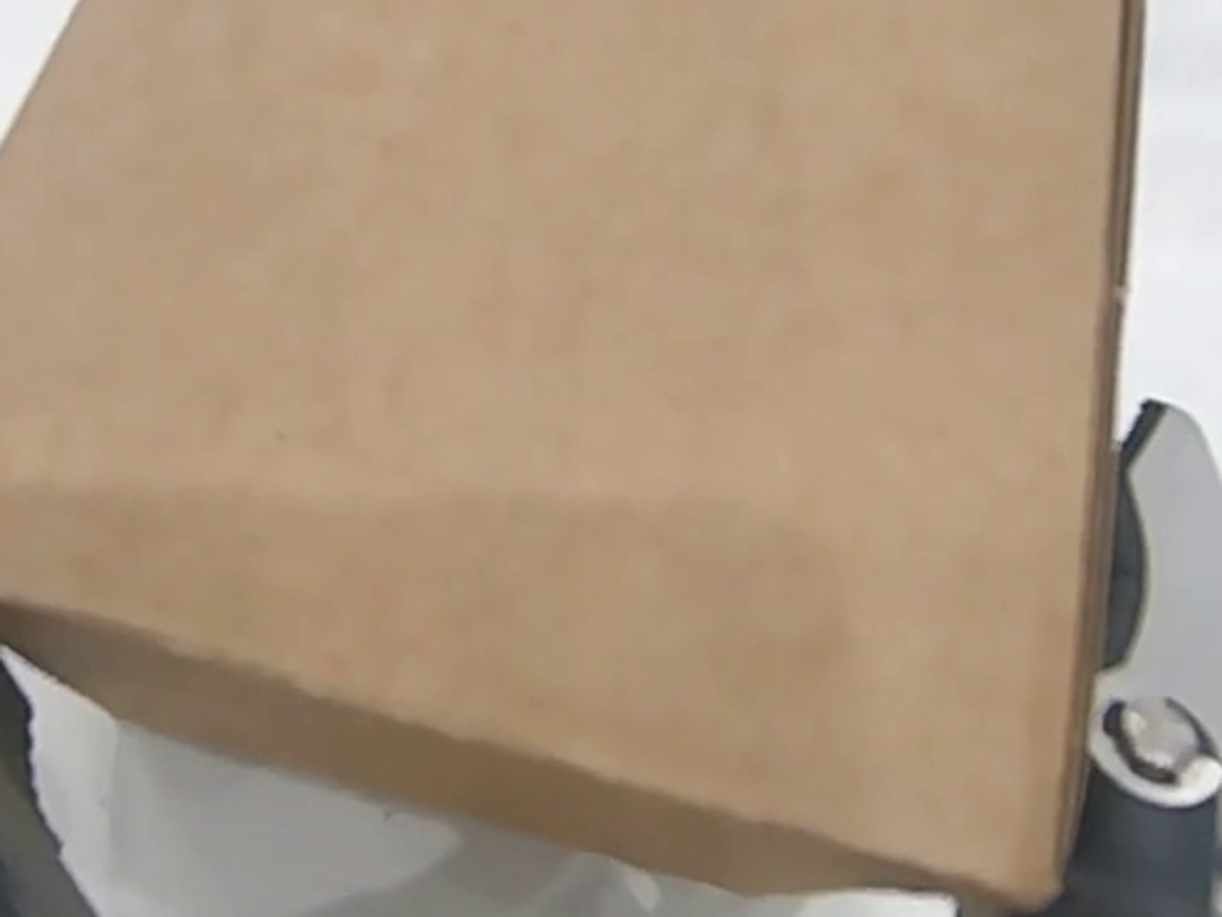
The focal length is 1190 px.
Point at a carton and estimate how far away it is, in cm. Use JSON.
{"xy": [544, 226], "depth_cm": 8.4}
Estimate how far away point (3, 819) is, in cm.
8.1
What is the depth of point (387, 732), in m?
0.074
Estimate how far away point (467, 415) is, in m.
0.078
